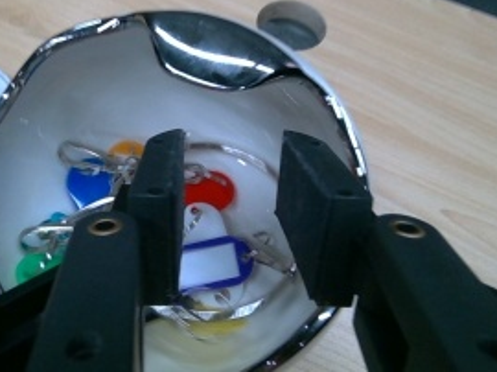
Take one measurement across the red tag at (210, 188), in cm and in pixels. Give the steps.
Real span ≈ 1.7 cm
Endpoints: (208, 203), (213, 170)
Span in pixels = √((213 − 208)² + (203 − 170)²) = 33 px
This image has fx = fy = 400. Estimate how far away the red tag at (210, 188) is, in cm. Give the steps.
Depth = focal length × real span / span in pixels = 400 × 1.7 / 33 = 20.6 cm
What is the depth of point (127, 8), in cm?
29.0
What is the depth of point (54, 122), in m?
0.17
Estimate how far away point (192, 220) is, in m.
0.18
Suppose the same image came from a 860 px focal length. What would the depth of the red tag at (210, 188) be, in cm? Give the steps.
Depth = focal length × real span / span in pixels = 860 × 1.7 / 33 = 44.3 cm
